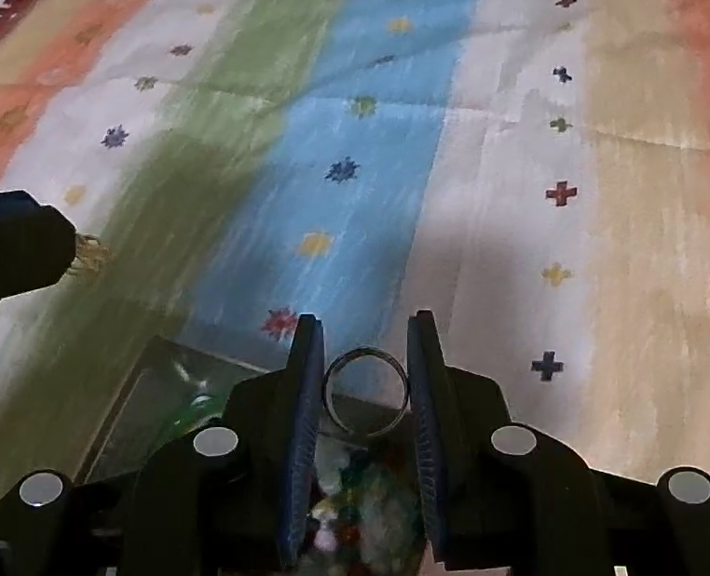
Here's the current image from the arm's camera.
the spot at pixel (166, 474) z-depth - 7.6cm.
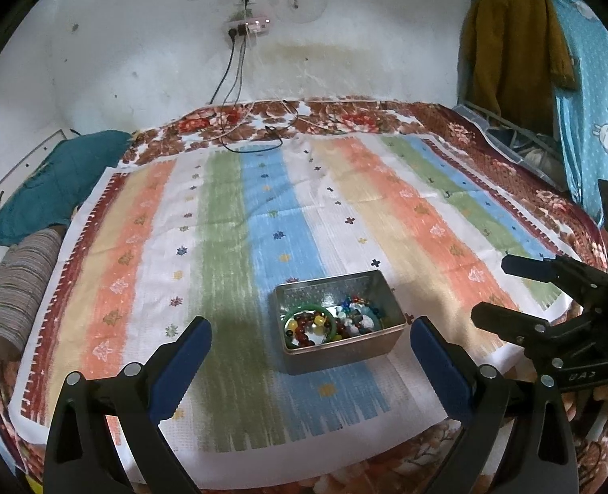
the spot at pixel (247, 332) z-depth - 31.0cm.
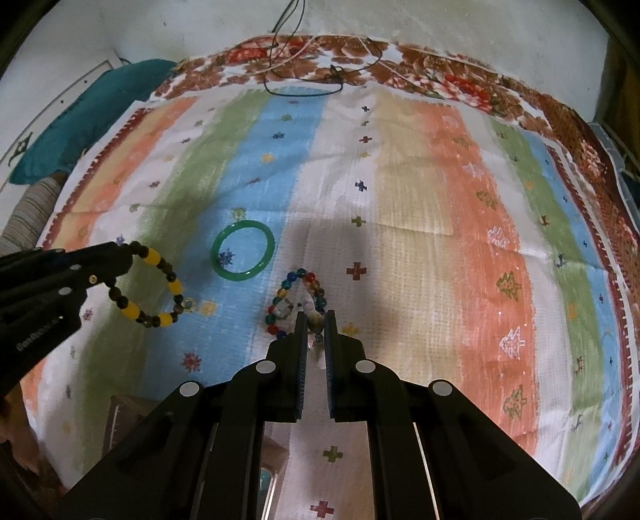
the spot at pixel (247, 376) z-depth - 7.2cm.
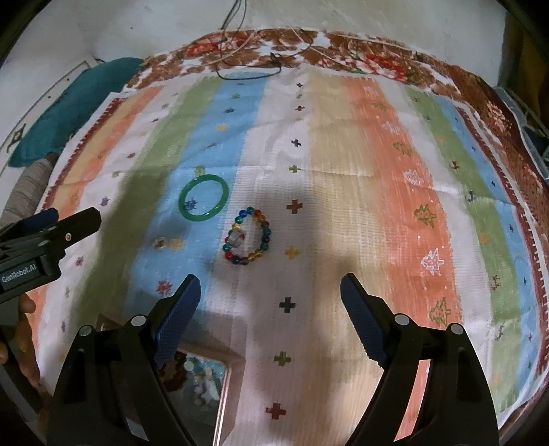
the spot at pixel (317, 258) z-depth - 22.2cm.
